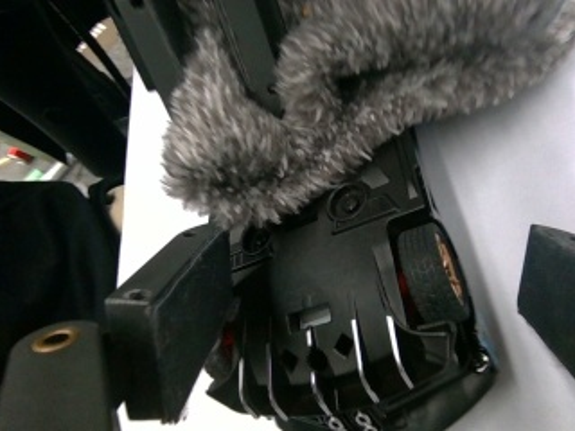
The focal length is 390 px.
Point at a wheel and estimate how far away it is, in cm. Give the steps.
Pixel: (437, 286)
Edges: (417, 229), (447, 321)
Size in the image = √((447 - 417)² + (321 - 229)²) = 97 px
Real size ≈ 2.0 cm
Distance from the camera = focal length · real size / size in the image = 390 · 2.0 / 97 = 8.0 cm
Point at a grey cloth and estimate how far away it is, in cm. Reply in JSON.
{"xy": [448, 54], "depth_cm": 9.4}
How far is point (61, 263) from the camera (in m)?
0.265
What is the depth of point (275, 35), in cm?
9.8
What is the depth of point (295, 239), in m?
0.100
